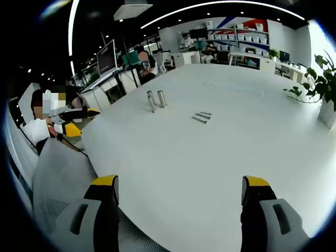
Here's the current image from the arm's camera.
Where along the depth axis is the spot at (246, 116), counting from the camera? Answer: 28.5 centimeters
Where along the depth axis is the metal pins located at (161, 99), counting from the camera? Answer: 39.1 centimeters
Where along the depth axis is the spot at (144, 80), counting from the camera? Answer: 232.4 centimeters
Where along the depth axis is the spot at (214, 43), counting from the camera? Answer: 401.7 centimeters
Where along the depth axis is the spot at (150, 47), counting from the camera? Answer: 448.5 centimeters
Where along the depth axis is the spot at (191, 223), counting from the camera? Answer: 12.7 centimeters
